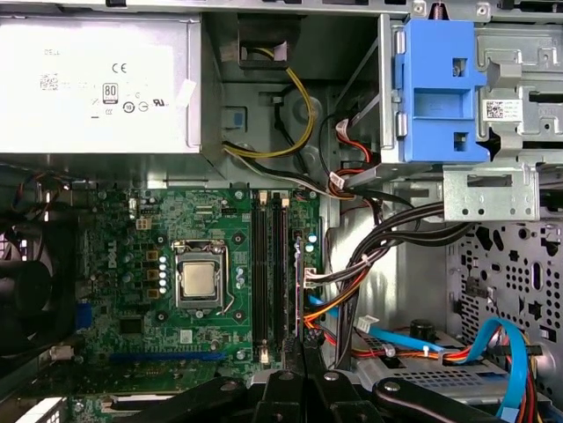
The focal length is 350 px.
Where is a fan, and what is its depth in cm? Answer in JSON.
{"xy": [38, 260], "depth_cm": 25.4}
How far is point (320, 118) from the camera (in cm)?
35.5
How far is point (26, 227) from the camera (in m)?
0.239
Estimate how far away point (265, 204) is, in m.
0.338
